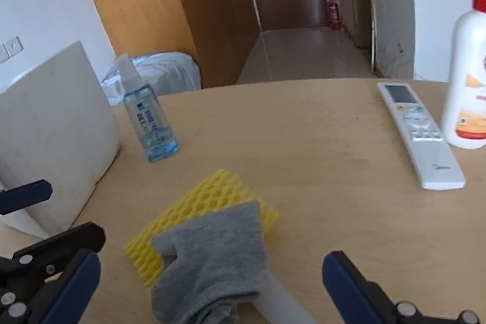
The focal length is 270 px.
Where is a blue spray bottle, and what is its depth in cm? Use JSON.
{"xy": [152, 128], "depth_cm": 28.9}
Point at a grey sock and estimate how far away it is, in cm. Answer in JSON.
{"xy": [215, 263], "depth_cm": 14.9}
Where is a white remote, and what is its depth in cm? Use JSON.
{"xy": [434, 162], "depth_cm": 17.1}
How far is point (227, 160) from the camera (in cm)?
27.8
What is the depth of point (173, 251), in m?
0.166
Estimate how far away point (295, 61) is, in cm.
232.3
